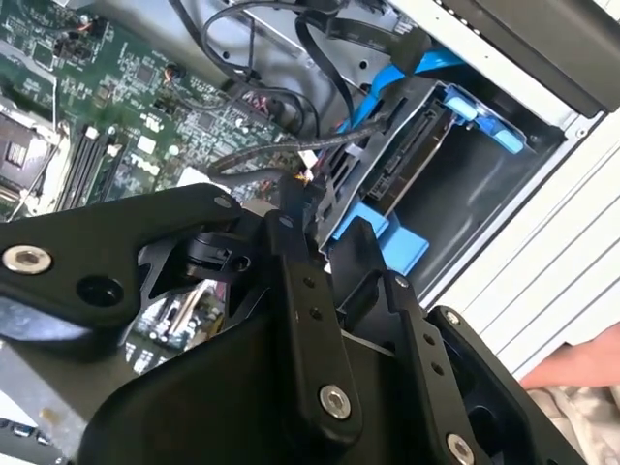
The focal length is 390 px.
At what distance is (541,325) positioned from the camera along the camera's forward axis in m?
0.437

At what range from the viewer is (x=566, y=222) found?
37.7 cm

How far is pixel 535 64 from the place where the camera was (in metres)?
0.170

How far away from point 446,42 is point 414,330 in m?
0.133

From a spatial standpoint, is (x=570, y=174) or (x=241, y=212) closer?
(x=241, y=212)

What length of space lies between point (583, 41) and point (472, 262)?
4.57 inches

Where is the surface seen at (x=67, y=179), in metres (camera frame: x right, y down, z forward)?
(-0.218, -0.046, 0.344)

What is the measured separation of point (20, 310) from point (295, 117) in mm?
297

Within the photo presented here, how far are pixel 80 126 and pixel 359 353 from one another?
0.342 m

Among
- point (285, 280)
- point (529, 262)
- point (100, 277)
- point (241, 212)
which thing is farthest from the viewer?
point (529, 262)

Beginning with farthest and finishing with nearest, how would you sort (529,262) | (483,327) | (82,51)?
(483,327)
(529,262)
(82,51)

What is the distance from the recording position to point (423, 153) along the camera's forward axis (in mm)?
208

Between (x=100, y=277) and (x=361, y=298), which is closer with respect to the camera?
(x=100, y=277)

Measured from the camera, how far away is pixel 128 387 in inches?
2.36

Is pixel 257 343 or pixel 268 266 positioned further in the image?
pixel 268 266

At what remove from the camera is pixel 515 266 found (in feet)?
1.317

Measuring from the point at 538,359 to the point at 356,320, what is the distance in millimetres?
453

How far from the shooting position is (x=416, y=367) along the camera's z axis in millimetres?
84

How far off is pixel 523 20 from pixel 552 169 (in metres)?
0.073

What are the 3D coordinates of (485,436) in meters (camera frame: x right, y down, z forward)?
(0.043, 0.050, 0.092)

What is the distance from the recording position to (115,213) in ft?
0.279

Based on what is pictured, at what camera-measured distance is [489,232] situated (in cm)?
20.9

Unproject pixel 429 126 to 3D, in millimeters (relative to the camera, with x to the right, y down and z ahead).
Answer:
(64, -55, 201)
